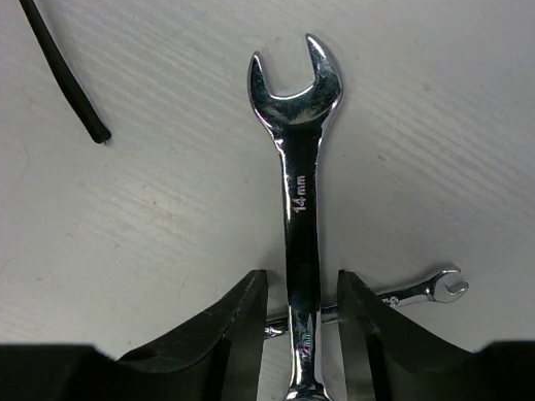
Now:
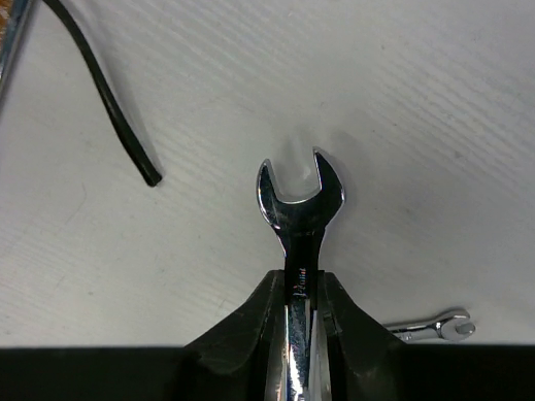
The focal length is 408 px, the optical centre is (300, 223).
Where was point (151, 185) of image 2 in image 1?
[99, 143]
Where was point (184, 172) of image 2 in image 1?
[134, 127]
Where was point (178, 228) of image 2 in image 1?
[132, 193]
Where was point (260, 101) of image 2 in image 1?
[211, 40]
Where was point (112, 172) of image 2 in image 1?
[57, 132]
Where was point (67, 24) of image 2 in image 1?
out of view
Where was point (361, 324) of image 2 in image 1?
on the gripper
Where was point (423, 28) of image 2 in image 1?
out of view
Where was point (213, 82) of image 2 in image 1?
[160, 22]
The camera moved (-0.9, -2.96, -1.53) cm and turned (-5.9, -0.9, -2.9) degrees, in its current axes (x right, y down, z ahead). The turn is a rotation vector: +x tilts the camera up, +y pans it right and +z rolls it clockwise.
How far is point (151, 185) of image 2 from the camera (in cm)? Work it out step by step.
In image 1: (99, 143)
Lens distortion: small
Corrected for the turn = (99, 143) rotated by (5.9, 0.9, 2.9) degrees = (107, 89)
Parallax in y = 89 - 185 = -96 px
Pixels from centre = 89 - 223 = -134 px
Depth = (focal length × move down - pixels from centre × move ahead) / parallax = (408 × (-2.96) - (-134) × (-1.53)) / (-96) = (-1207.68 - 205.02) / (-96) = -1412.7 / (-96) = 14.7 cm
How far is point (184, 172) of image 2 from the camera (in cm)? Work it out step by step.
In image 1: (134, 127)
Lens distortion: small
Corrected for the turn = (134, 127) rotated by (5.9, 0.9, 2.9) degrees = (143, 74)
Parallax in y = 74 - 172 = -98 px
Pixels from centre = 74 - 223 = -149 px
Depth = (focal length × move down - pixels from centre × move ahead) / parallax = (408 × (-2.96) - (-149) × (-1.53)) / (-98) = (-1207.68 - 227.97) / (-98) = -1435.65 / (-98) = 14.6 cm
